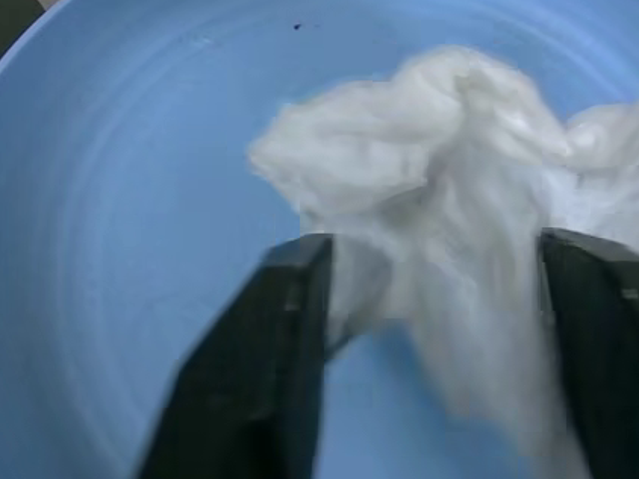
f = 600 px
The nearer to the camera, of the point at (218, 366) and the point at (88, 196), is the point at (218, 366).
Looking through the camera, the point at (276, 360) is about seven centimetres away.
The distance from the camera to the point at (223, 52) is sixteen centimetres.
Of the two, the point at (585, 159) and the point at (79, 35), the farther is the point at (79, 35).
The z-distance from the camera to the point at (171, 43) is sixteen centimetres.
